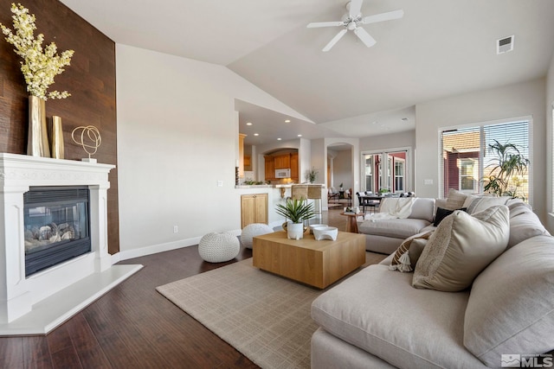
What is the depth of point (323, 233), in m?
2.81
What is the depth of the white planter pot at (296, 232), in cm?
288.7
